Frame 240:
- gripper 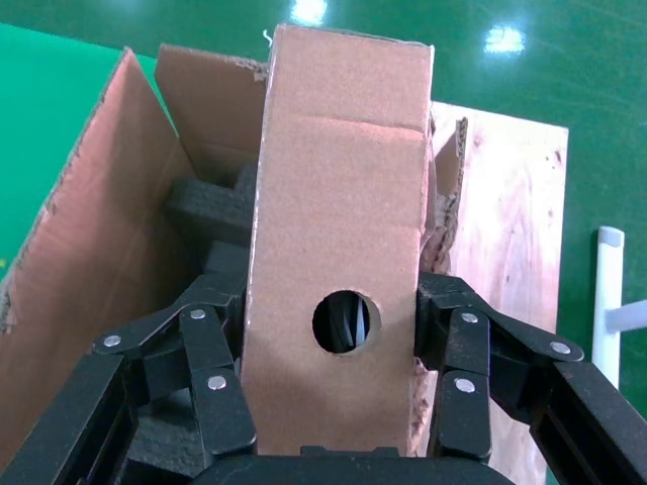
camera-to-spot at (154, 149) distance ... 468 millimetres
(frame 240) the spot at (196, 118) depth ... 480 millimetres
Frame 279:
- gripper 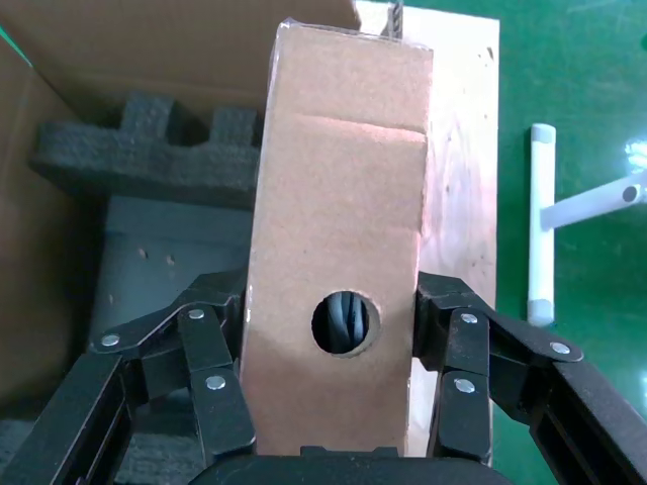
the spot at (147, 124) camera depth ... 407 millimetres
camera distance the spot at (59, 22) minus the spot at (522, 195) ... -940 millimetres
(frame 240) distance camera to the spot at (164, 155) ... 496 millimetres
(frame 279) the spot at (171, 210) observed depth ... 464 millimetres
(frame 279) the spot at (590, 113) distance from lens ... 1329 millimetres
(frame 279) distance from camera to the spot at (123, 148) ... 398 millimetres
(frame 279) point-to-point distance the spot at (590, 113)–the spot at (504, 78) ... 285 millimetres
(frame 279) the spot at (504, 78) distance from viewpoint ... 1291 millimetres
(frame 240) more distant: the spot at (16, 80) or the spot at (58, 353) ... The spot at (16, 80)
